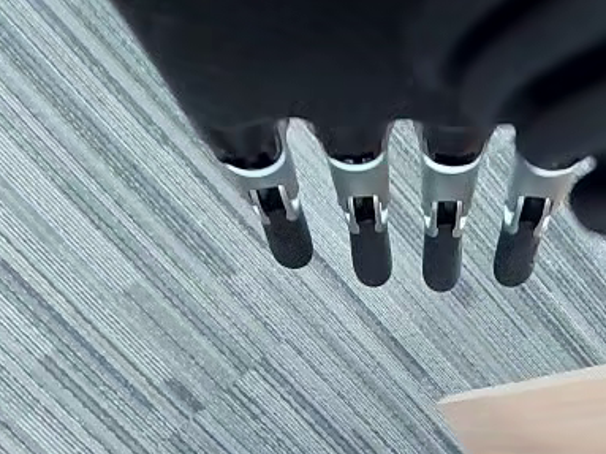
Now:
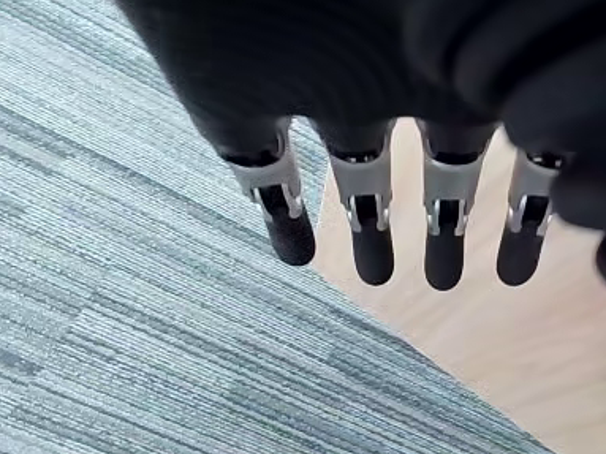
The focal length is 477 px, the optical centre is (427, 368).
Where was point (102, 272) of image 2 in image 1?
[274, 343]
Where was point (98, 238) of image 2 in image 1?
[282, 313]
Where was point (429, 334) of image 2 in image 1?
out of view
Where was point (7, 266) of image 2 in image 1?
[207, 315]
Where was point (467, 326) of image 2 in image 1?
out of view
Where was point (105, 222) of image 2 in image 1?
[292, 301]
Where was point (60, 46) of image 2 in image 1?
[310, 138]
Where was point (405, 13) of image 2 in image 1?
on the gripper
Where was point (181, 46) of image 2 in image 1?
on the gripper
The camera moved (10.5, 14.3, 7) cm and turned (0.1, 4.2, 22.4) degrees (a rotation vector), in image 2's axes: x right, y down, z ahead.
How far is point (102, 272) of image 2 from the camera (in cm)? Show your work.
In image 1: (274, 343)
Lens distortion: small
With the camera's turn undone = (274, 343) rotated by (-0.1, -4.2, -22.4) degrees = (238, 412)
Parallax in y = 412 − 272 = 140 px
Pixels from centre = 412 − 368 = 44 px
Depth = (focal length × move down − pixels from centre × move ahead) ÷ parallax = (477 × 14.3 − 44 × 7) ÷ 140 = (6821.1 − 308) ÷ 140 = 6513.1 ÷ 140 = 46.5 cm
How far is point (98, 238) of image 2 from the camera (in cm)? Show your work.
In image 1: (282, 313)
Lens distortion: small
With the camera's turn undone = (282, 313) rotated by (-0.1, -4.2, -22.4) degrees = (233, 380)
Parallax in y = 380 − 238 = 142 px
Pixels from centre = 380 − 368 = 12 px
Depth = (focal length × move down − pixels from centre × move ahead) ÷ parallax = (477 × 14.3 − 12 × 7) ÷ 142 = (6821.1 − 84) ÷ 142 = 6737.1 ÷ 142 = 47.4 cm
